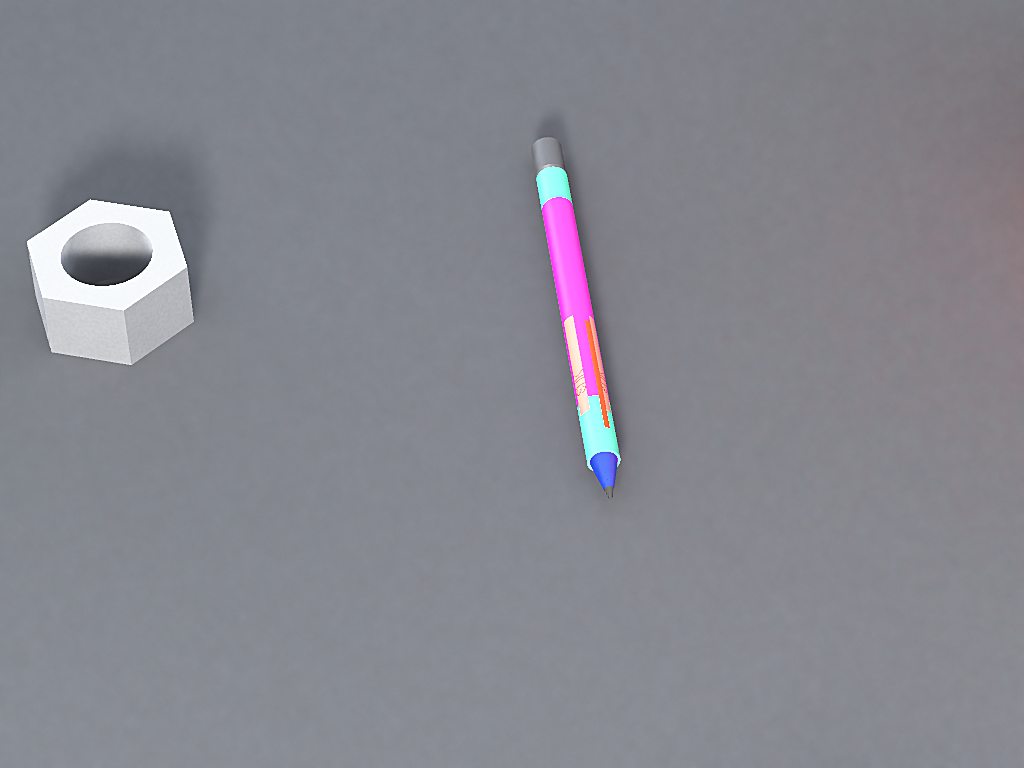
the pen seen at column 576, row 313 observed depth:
809 mm.
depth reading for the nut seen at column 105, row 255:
825 mm.
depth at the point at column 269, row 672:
748 mm.
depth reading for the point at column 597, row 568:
766 mm.
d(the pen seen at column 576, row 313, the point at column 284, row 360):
65 mm.
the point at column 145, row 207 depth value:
847 mm.
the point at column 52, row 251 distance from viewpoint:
812 mm.
